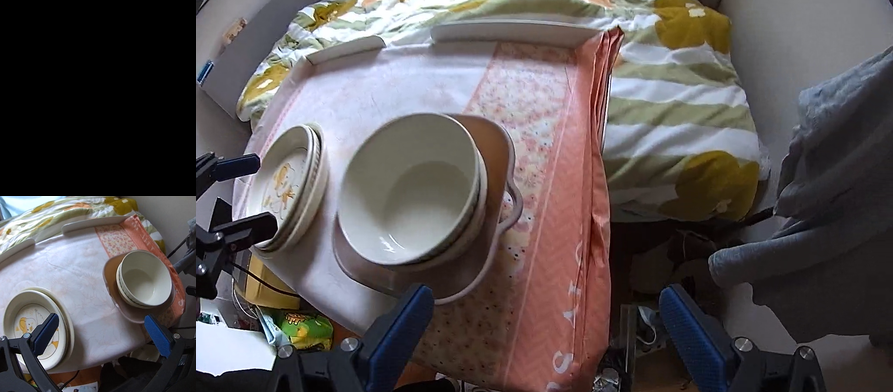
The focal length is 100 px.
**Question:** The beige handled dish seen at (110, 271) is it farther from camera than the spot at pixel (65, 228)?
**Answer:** No

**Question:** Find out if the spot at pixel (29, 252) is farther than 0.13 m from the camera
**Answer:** Yes

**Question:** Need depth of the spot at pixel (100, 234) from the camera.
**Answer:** 0.288 m

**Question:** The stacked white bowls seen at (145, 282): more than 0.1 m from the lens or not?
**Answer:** Yes

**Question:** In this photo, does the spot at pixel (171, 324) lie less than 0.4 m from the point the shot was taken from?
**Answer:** Yes

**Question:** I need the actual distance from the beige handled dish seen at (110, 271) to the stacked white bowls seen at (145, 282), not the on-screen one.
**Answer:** 0.082 m

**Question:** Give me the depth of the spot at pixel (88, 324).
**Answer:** 0.206 m

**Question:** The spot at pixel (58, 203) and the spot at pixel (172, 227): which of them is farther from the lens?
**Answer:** The spot at pixel (58, 203)

